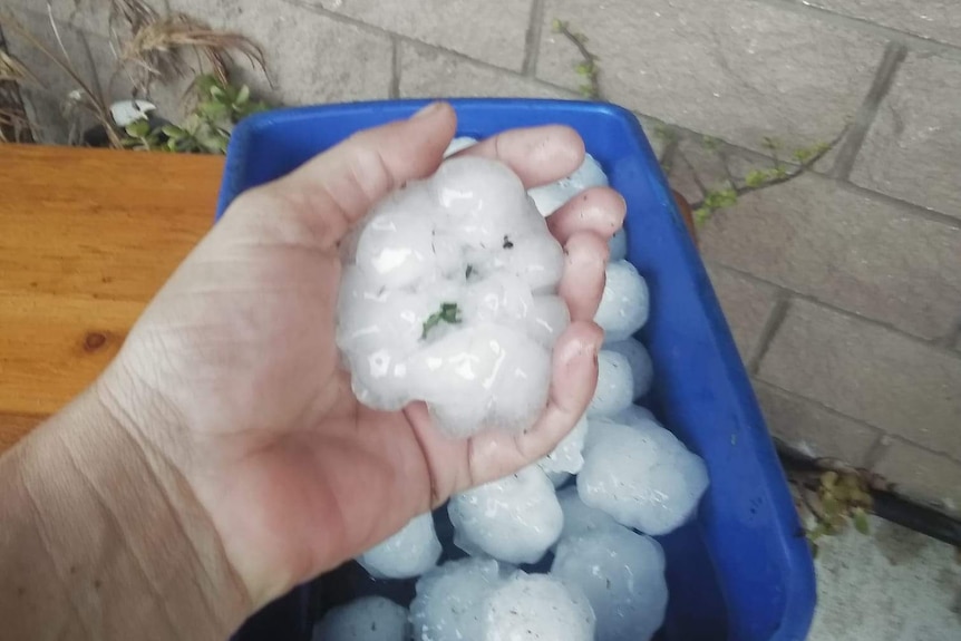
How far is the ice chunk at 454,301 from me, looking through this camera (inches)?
Along the camera's viewing axis, the ice chunk at 454,301 is 16.2 in out.
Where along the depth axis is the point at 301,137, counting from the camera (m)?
The point at 301,137 lies at roughly 0.503 m from the camera.
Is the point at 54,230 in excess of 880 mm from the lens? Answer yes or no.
No.
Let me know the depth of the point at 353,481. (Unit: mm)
The distance between the lens and the point at 353,481 is 405 mm.
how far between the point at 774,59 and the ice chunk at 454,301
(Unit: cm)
In the real scene, the point at 774,59 and the ice chunk at 454,301 are separated by 19.0 cm, point to point.
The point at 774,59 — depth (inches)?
The range from the camera to the point at 774,59 is 20.3 in.
